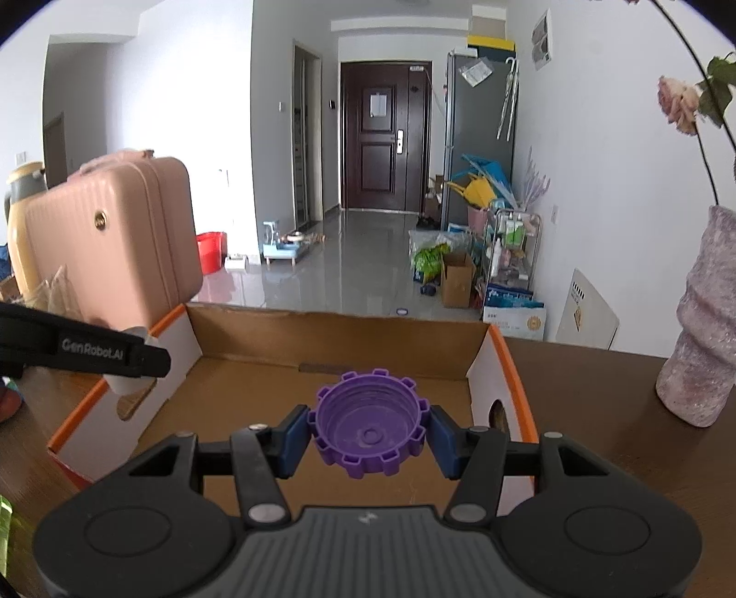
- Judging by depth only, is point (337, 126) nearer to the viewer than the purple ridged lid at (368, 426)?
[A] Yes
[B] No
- B
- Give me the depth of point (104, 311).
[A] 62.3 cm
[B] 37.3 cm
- B
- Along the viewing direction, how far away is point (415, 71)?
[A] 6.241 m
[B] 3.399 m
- B
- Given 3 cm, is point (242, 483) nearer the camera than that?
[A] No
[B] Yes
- A
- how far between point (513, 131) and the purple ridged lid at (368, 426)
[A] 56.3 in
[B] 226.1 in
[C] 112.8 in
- C
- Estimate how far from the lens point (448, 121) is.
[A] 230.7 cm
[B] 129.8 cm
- A
